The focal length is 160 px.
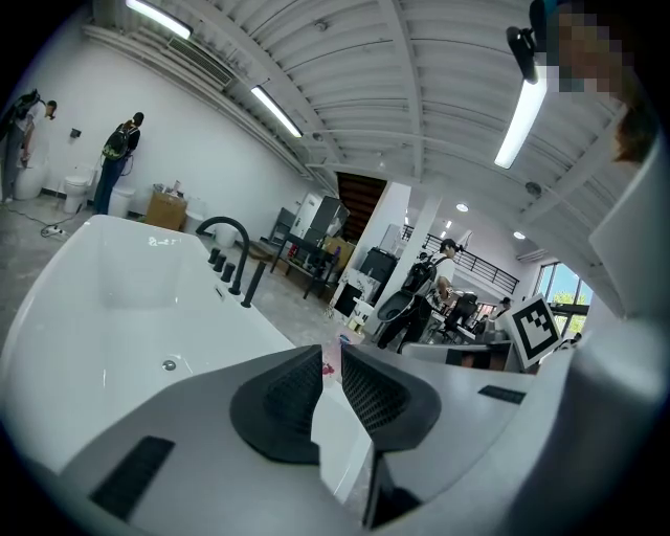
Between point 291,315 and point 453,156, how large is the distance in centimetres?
300.4

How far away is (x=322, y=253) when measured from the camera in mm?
2419

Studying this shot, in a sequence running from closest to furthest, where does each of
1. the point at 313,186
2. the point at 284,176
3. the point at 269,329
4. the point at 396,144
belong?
the point at 269,329
the point at 396,144
the point at 284,176
the point at 313,186

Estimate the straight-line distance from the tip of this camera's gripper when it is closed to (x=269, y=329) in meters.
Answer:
0.487

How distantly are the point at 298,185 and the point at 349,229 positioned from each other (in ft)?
6.581

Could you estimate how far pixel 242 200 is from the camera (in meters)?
3.209

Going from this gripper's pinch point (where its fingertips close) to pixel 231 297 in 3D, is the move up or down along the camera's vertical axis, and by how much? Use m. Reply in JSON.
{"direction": "down", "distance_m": 0.069}

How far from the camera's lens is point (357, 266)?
10.107 ft

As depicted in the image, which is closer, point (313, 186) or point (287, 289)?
point (287, 289)

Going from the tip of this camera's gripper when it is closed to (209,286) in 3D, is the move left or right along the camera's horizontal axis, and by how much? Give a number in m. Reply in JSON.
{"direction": "left", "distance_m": 0.556}

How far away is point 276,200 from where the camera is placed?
3.964m

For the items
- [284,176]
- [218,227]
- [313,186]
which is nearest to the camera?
[218,227]

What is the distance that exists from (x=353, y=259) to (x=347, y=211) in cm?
129.4

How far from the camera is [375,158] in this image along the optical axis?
259.3cm

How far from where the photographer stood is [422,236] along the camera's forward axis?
2321 mm

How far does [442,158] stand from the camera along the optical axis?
68.84 inches

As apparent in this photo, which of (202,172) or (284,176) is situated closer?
(202,172)

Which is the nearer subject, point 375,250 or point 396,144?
point 396,144

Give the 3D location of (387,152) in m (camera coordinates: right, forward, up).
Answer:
(0.940, 2.260, 1.946)

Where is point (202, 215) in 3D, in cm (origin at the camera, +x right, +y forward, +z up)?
(-260.2, 257.3, 104.1)

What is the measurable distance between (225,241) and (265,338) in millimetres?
3236

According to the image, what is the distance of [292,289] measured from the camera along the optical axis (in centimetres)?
264.5

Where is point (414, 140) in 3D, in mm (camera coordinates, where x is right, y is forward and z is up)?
(1052, 1586, 1628)

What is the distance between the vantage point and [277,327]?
4.771 ft

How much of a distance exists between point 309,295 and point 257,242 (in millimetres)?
2246

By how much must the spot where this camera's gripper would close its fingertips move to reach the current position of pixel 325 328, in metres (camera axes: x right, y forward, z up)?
(-0.101, 1.831, -0.730)

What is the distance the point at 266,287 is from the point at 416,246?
2.390m
